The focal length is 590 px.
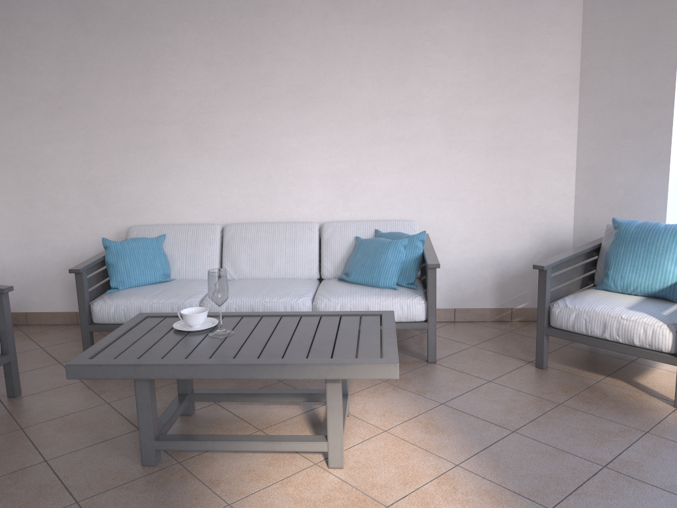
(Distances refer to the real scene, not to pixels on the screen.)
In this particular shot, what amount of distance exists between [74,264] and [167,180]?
3.14 ft

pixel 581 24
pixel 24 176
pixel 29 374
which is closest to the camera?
pixel 29 374

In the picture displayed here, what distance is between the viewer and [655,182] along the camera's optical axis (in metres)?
3.59

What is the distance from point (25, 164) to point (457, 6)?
320cm

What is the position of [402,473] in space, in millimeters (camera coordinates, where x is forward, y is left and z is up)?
(2280, -251, -852)

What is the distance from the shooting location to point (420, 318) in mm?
3386

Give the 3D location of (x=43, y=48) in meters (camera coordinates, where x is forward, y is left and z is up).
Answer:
(4.06, 2.04, 1.42)

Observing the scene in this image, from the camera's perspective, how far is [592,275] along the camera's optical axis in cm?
361

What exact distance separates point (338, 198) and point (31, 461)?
8.01ft

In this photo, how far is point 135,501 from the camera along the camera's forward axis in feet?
7.04

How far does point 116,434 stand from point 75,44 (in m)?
2.77

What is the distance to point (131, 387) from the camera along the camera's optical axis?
320cm

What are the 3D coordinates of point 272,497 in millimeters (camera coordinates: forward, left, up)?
(2144, 243, -891)

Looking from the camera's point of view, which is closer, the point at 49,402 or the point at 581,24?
the point at 49,402

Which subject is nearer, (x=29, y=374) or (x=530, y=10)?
(x=29, y=374)

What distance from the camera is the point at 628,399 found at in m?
2.87

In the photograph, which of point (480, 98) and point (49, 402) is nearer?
point (49, 402)

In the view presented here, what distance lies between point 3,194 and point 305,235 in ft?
7.43

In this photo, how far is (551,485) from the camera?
2.17 m

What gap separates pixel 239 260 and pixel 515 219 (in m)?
1.91

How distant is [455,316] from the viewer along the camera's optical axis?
4.20 m

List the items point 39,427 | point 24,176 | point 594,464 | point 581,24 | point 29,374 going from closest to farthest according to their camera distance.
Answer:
1. point 594,464
2. point 39,427
3. point 29,374
4. point 581,24
5. point 24,176

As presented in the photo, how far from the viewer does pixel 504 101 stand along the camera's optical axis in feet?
12.8
